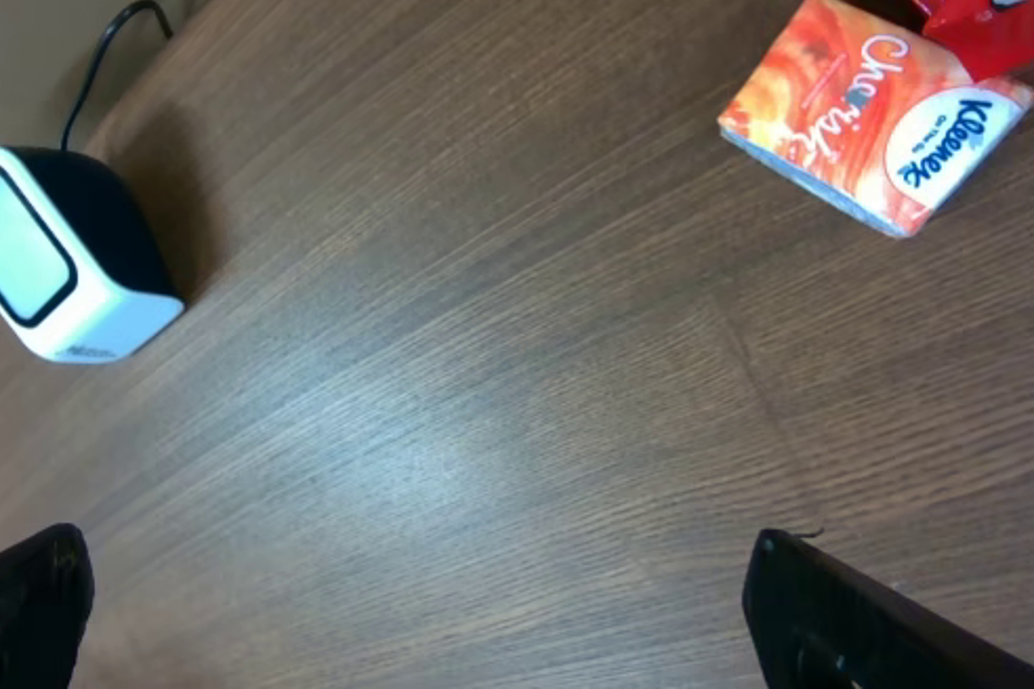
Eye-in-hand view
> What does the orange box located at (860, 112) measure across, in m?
0.071
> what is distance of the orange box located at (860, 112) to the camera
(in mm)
215
